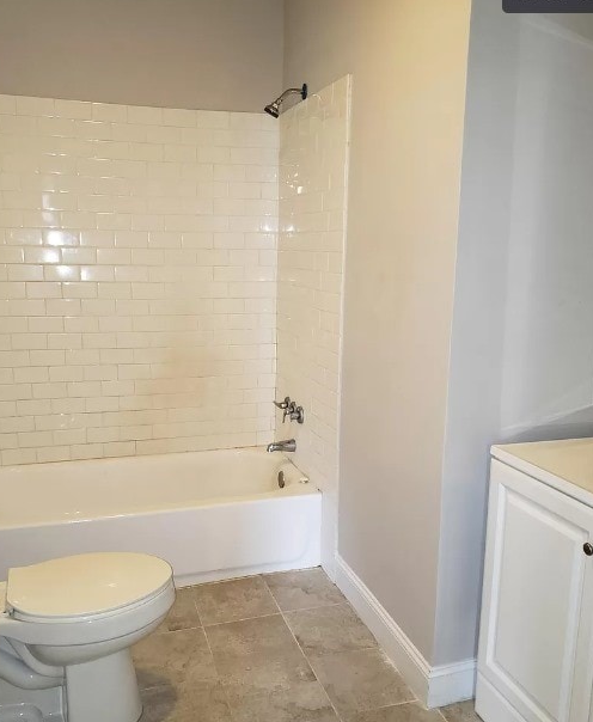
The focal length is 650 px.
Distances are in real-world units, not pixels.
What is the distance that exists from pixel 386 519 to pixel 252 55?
2363 mm

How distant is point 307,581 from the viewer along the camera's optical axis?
2852 millimetres

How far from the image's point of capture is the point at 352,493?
2637 mm

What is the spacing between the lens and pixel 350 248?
255cm

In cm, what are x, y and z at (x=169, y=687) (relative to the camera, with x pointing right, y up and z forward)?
(-42, -107, 215)

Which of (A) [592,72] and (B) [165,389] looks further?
(B) [165,389]

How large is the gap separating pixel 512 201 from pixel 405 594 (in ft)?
4.31

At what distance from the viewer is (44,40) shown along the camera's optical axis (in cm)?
297

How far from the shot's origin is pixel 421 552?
2109 mm

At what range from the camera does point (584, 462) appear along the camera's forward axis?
1778 mm

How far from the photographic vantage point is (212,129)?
129 inches

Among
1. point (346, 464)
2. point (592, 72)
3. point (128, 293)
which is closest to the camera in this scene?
point (592, 72)

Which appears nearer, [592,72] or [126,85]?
[592,72]

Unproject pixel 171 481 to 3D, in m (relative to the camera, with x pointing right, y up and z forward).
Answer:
(-0.64, -0.61, 3.33)

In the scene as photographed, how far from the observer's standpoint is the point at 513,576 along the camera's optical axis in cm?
184

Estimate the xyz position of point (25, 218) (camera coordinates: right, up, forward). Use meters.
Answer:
(-1.26, 0.66, 3.03)

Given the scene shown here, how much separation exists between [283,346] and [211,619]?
141 cm

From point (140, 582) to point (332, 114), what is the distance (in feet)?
6.30

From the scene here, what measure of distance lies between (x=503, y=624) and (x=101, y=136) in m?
2.67

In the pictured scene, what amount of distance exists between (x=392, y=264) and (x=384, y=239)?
11 cm

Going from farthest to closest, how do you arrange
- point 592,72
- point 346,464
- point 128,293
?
point 128,293 > point 346,464 > point 592,72

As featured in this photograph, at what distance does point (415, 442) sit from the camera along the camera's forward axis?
2118mm

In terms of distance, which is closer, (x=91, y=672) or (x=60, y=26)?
(x=91, y=672)
